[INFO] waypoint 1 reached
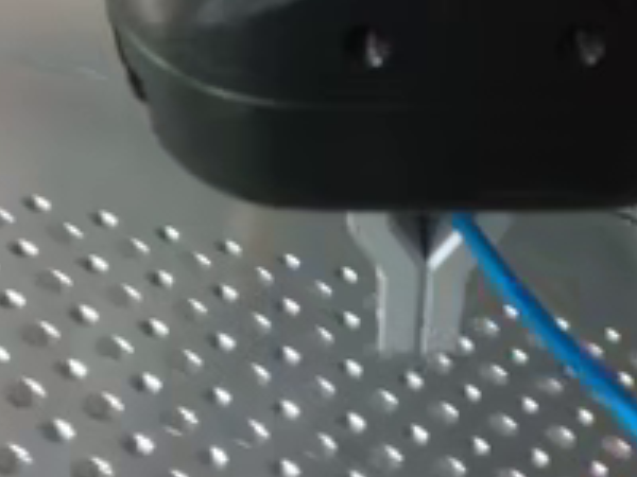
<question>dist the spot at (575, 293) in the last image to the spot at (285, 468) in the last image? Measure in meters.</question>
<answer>0.142 m</answer>
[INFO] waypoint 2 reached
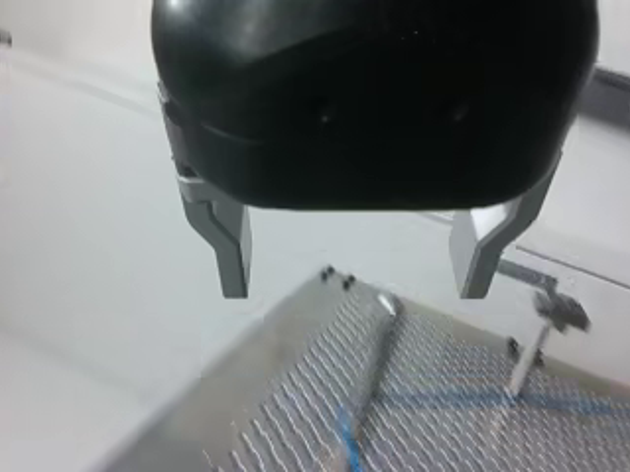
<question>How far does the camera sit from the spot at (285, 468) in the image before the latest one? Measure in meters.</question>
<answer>0.263 m</answer>
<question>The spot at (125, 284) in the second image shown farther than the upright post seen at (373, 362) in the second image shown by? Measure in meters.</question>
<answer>1.172 m</answer>
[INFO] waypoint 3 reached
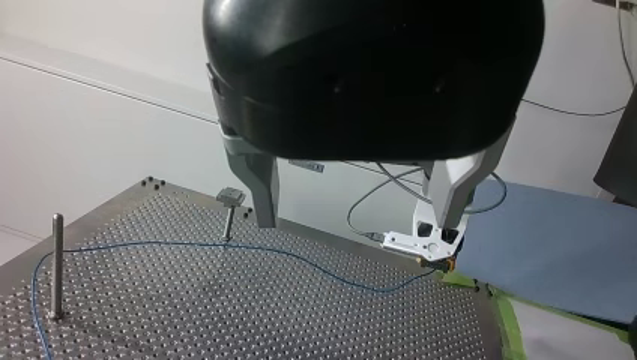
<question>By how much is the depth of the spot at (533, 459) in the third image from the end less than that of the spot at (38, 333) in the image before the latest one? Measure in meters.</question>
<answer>1.280 m</answer>
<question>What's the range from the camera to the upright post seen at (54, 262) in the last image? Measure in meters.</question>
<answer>0.587 m</answer>
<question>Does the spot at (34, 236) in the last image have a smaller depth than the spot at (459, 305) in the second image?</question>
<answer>Nope</answer>
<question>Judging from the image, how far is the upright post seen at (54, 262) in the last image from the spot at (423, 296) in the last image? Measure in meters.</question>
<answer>0.641 m</answer>
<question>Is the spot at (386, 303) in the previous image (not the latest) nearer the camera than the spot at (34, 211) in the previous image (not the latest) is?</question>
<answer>Yep</answer>
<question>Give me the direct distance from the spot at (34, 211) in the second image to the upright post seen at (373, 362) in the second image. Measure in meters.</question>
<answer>1.413 m</answer>
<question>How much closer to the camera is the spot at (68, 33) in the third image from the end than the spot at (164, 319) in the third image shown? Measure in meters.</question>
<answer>0.306 m</answer>
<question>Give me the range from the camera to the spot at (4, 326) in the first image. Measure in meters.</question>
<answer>0.266 m</answer>
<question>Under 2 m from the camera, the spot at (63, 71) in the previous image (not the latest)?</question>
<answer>Yep</answer>
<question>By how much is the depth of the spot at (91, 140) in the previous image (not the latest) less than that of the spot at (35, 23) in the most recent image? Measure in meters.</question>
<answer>0.329 m</answer>
